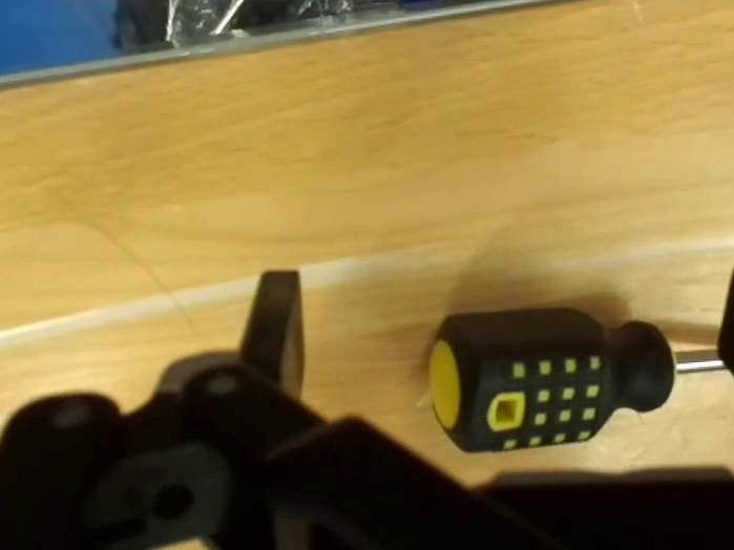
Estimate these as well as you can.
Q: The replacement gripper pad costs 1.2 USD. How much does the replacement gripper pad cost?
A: The replacement gripper pad costs 1.2 USD.
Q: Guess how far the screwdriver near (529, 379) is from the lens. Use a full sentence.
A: The depth of the screwdriver near (529, 379) is 20.5 centimetres.
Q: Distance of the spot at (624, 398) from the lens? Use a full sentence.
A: The photo places the spot at (624, 398) at a depth of 21.6 centimetres.
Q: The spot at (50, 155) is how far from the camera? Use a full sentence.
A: The distance from the camera to the spot at (50, 155) is 21.7 centimetres.
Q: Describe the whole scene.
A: A stubby black and yellow screwdriver lies on a light wooden surface, with dark gripper parts along the bottom and right edge of the view. At the top, part of a container or tray edge is visible, with something blue and some shiny clear material behind it.
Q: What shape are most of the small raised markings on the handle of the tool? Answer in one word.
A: Squares
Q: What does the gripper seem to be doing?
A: It seems to be getting ready to pick up the tool lying between its fingers.
